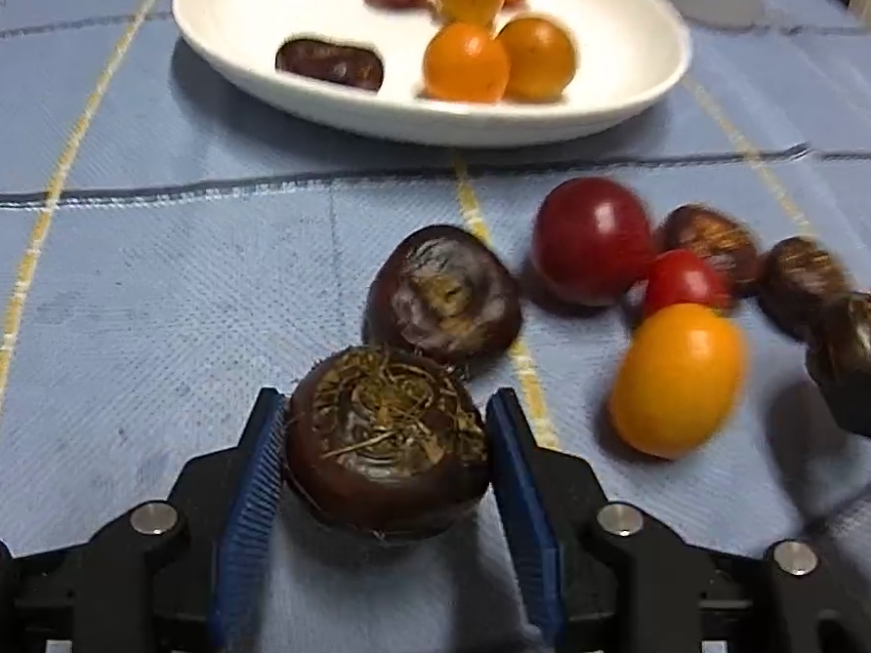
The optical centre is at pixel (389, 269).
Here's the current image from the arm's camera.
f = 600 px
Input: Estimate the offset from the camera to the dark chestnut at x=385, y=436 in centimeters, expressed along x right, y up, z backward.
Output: (0.0, -3.2, -10.5)
